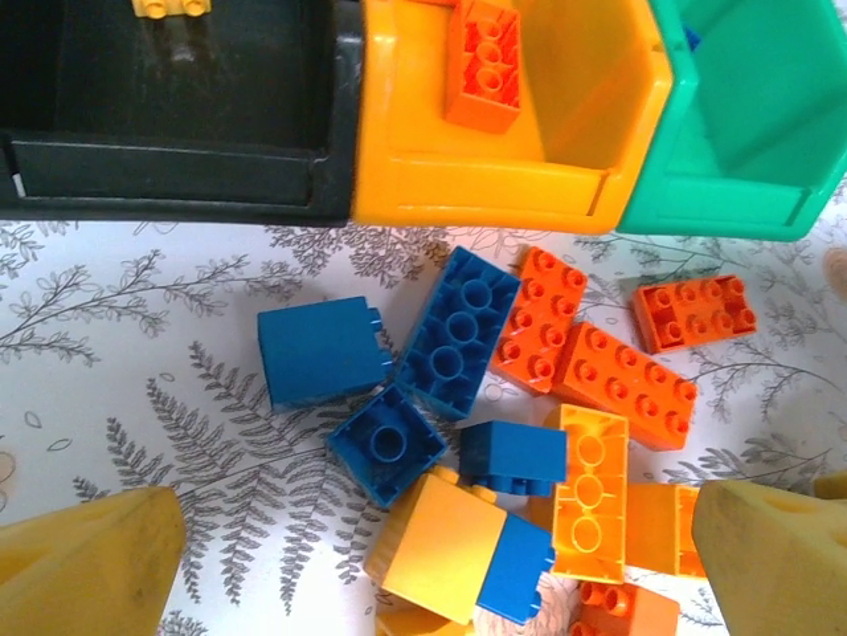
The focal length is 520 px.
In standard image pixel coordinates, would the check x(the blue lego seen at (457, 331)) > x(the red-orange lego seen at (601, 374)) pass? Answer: no
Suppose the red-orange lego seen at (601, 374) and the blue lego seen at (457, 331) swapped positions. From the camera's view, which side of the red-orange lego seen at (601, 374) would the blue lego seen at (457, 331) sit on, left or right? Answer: right
